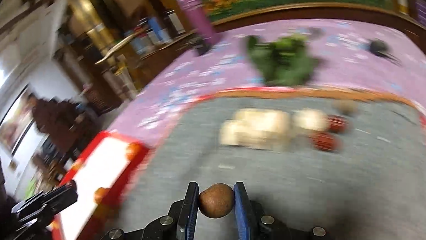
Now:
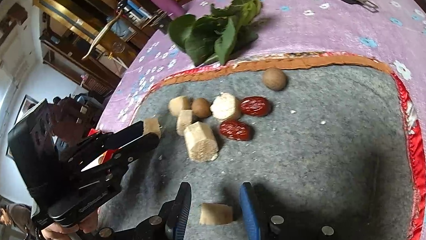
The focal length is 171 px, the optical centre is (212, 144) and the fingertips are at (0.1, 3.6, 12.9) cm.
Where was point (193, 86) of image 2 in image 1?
[257, 102]
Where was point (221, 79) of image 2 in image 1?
[290, 99]
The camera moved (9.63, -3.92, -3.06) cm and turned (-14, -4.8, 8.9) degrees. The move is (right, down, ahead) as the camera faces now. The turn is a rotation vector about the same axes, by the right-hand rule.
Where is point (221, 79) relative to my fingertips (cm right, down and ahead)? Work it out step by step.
Same point in image 1: (290, 99)
Lens distortion: too large to triangulate
Depth by eye ≈ 19.9 cm
Right of the camera ≈ 1.0 cm
Down from the camera ≈ -8.1 cm
From the fingertips = (right, down, depth) − fingertips = (1.0, -8.1, 19.9) − (0.1, 3.6, 12.9) = (0.9, -11.7, 7.0) cm
If I closed now, would that point be between the fingertips? no
